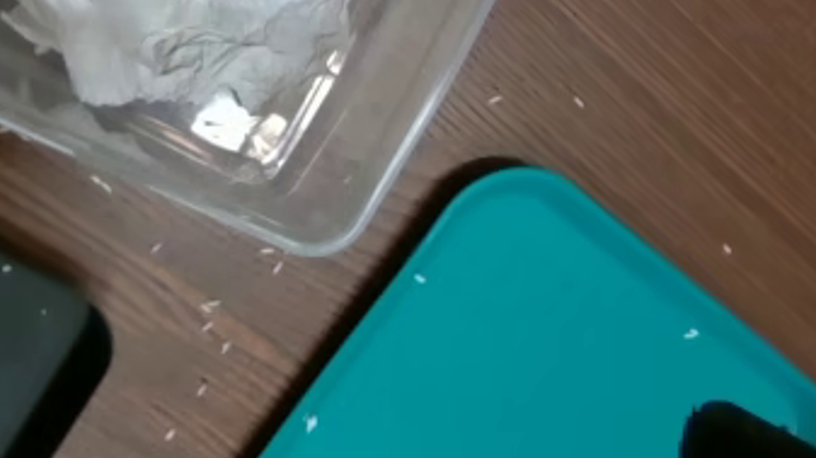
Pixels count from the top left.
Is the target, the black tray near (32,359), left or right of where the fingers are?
Left.
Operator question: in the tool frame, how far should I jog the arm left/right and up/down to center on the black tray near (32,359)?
121 mm to the left / 162 mm down.
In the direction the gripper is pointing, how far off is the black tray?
Approx. 199 mm.
